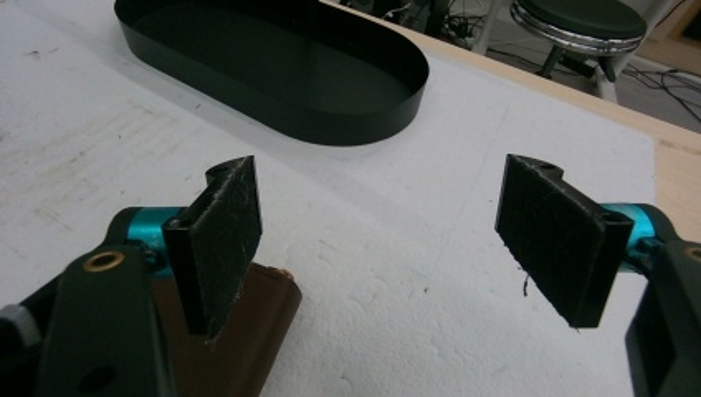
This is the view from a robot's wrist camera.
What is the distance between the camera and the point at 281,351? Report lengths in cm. Roughly 16.8 centimetres.
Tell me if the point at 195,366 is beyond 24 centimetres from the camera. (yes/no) No.
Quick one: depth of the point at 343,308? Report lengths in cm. Roughly 18.5 centimetres.
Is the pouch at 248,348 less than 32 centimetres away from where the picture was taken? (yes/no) Yes.
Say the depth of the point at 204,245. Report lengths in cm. Roughly 7.7 centimetres.
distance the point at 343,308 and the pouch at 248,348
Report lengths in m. Roughly 0.056 metres.
